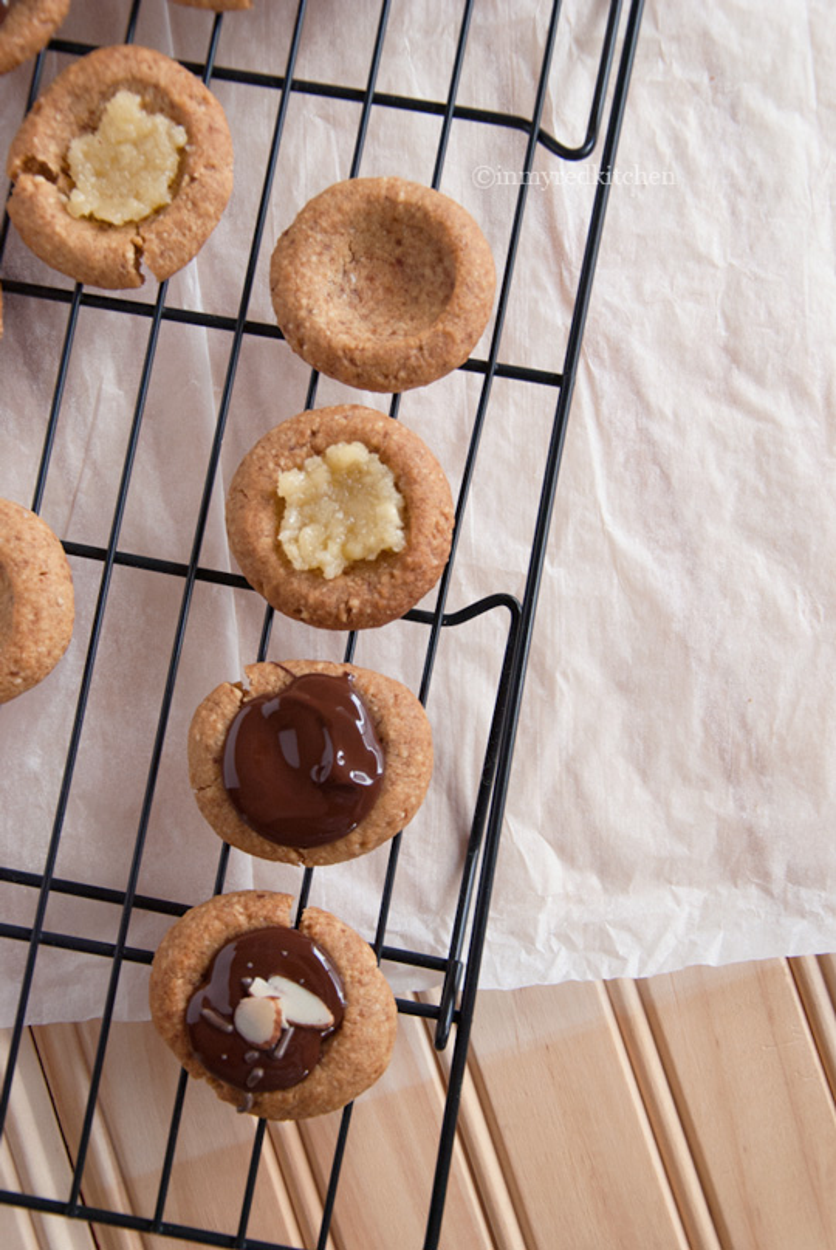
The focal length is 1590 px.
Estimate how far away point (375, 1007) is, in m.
0.28
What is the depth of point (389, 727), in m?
0.28
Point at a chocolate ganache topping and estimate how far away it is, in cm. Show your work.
Pixel: (304, 761)
Opposite edges: (279, 844), (332, 676)
Apparent span = √((332 − 279)² + (844 − 676)²) = 176 px
True span ≈ 3.0 cm
Depth = focal length × true span ÷ apparent span = 1590 × 3.0 ÷ 176 = 27.1 cm
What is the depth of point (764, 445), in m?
0.32
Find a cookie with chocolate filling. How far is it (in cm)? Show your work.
Pixel: (271, 1006)
Opposite edges: (163, 940), (383, 1071)
Apparent span = √((383 − 163)² + (1071 − 940)²) = 256 px
True span ≈ 4.4 cm
Depth = focal length × true span ÷ apparent span = 1590 × 4.4 ÷ 256 = 27.3 cm
